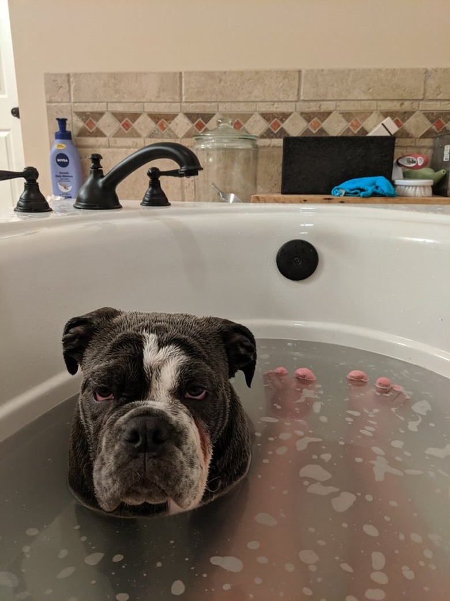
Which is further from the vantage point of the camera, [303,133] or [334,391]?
[303,133]

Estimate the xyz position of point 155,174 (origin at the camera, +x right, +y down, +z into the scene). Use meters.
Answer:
(-0.16, -0.30, 1.16)

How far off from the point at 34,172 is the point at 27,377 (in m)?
0.46

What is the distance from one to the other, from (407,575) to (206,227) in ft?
2.53

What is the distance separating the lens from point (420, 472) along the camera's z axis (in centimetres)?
74

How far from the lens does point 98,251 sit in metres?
0.96

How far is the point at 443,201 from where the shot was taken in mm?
1335

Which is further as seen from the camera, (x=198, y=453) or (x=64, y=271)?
(x=64, y=271)

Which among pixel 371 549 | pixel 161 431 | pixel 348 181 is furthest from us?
pixel 348 181

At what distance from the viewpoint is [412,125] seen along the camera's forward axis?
1.51 metres

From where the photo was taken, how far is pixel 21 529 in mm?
625

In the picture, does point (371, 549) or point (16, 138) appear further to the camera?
point (16, 138)

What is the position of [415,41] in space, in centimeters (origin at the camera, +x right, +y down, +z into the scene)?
(57, -77, 146)

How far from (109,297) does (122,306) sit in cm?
3

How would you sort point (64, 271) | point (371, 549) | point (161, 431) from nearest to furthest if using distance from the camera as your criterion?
point (161, 431), point (371, 549), point (64, 271)

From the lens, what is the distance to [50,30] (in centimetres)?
158

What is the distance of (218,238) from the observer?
44.2 inches

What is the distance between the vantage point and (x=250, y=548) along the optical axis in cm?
61

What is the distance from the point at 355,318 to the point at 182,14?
1085mm

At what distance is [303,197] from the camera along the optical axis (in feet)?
4.48

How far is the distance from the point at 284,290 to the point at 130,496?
0.73 meters

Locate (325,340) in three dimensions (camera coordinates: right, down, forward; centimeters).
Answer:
(24, 10, 117)

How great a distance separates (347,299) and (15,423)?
74 cm
